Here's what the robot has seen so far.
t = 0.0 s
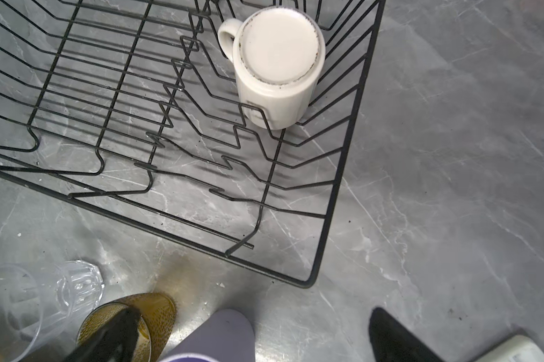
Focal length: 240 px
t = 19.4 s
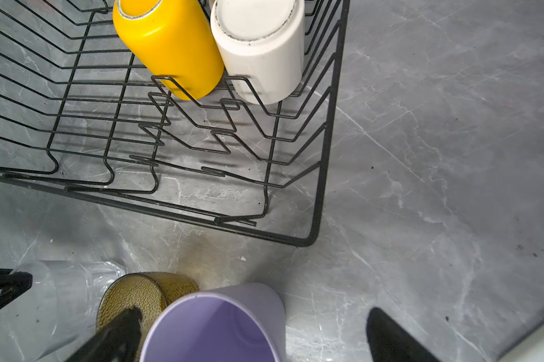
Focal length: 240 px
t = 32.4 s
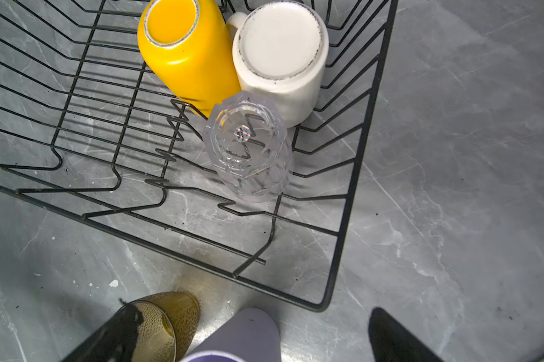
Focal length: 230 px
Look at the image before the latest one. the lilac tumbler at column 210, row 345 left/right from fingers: left: 0.031 m
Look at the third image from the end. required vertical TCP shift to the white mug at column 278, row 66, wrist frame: up: 0.082 m
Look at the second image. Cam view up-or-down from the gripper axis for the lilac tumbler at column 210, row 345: down
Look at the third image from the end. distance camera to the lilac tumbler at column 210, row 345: 0.169 m
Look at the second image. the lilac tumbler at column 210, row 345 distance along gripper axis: 0.058 m
